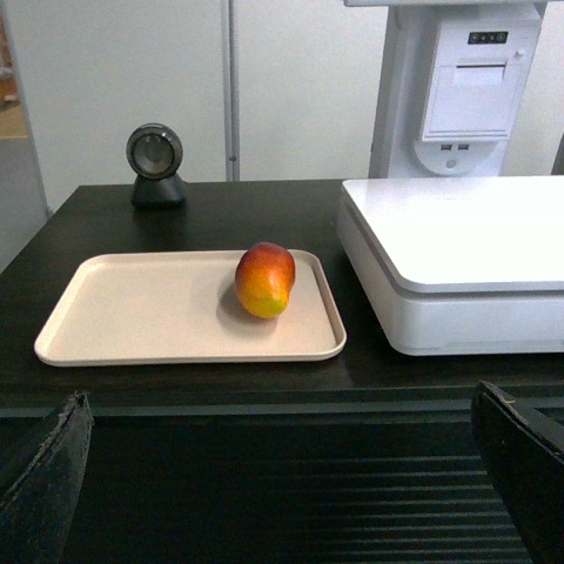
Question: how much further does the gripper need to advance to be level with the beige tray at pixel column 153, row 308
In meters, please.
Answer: around 0.369 metres

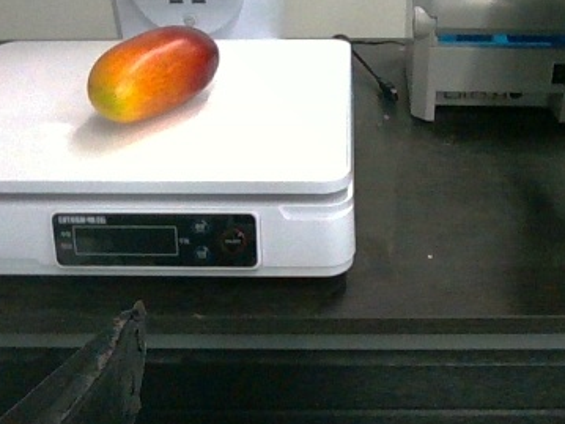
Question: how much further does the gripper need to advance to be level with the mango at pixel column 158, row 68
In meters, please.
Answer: around 0.347 metres

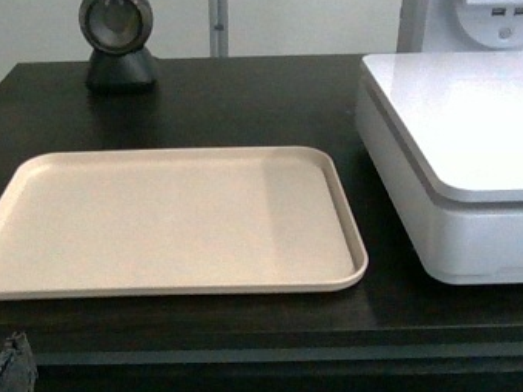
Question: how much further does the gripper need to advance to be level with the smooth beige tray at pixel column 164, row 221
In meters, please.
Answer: around 0.370 metres

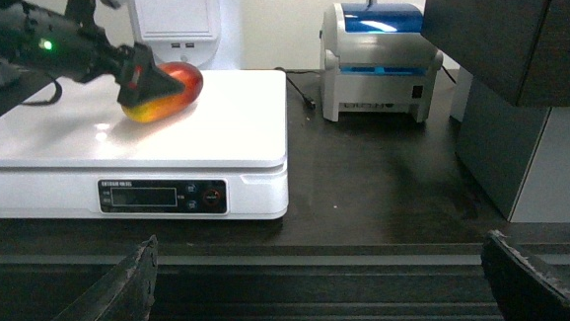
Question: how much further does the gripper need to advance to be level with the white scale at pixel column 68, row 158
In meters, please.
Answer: around 0.264 metres

